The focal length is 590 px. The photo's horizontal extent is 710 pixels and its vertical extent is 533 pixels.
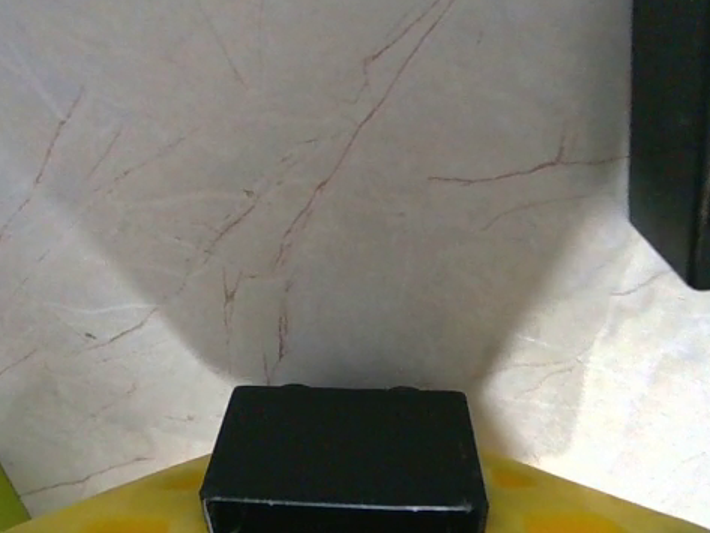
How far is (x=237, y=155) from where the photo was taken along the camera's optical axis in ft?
0.254

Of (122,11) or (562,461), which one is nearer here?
(122,11)

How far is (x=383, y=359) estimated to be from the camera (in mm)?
91

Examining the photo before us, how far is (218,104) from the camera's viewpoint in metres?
0.075

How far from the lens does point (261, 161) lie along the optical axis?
0.078m

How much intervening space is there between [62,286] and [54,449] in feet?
0.115

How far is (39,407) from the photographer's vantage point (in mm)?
100

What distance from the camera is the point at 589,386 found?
0.296ft

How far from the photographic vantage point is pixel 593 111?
0.237 ft

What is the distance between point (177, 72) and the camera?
0.073 m

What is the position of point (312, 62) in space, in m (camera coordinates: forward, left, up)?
(0.072, 0.005, 0.025)

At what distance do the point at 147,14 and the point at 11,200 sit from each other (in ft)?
0.113

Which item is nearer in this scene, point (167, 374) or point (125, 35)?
point (125, 35)

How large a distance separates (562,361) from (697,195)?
3.7 cm

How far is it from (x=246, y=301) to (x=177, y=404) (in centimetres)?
2.4

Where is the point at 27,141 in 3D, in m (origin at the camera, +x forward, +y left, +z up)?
(0.078, 0.045, 0.017)

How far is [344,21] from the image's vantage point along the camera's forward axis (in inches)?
2.73

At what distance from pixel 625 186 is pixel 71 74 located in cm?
7.3

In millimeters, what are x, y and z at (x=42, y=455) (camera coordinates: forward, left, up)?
(105, 57, -34)

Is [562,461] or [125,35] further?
[562,461]
